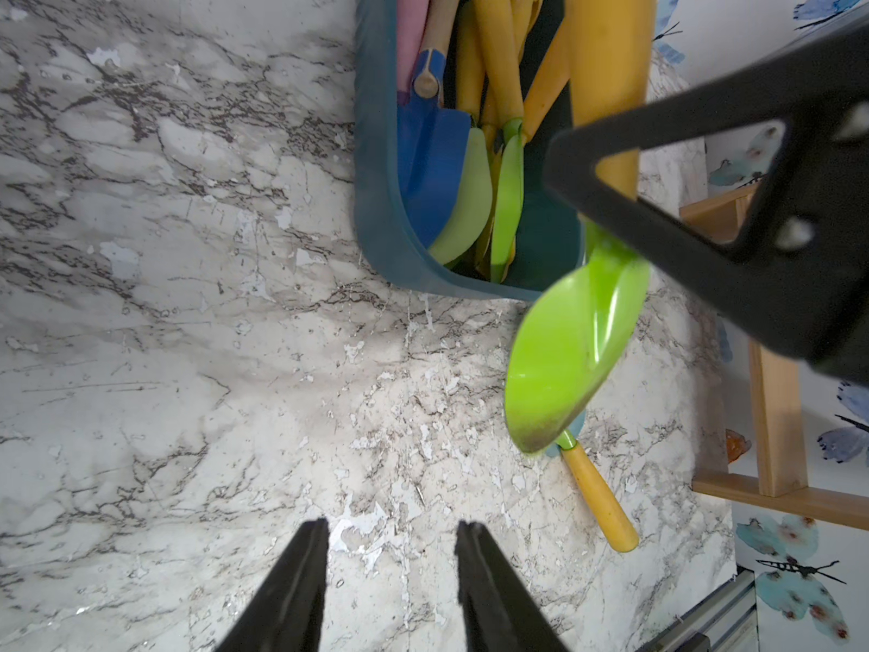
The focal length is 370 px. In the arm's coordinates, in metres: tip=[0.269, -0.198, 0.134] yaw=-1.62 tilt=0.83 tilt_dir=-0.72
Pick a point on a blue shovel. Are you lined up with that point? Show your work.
Blue shovel: at (431, 127)
Going straight down, the gripper lands at: (262, 463)
Offset right in the image ≈ 0.077 m
Offset up in the image ≈ 0.183 m
Image right, in the arm's axes = (cos(yaw), sin(yaw)) = (cos(-1.62), sin(-1.62)) = (-0.049, -0.999)
Image up, in the arm's axes = (-sin(yaw), cos(yaw)) = (0.999, -0.049)
Move = offset right × image right + offset up × image up = 0.077 × (-0.049, -0.999) + 0.183 × (0.999, -0.049) = (0.179, -0.086) m
Goal = tip + move = (0.269, -0.198) + (0.179, -0.086) = (0.448, -0.284) m
Length of the move = √(0.179² + (-0.086)²) = 0.199 m
Lined up (within 0.02 m)? 0.199 ≥ 0.02, so no
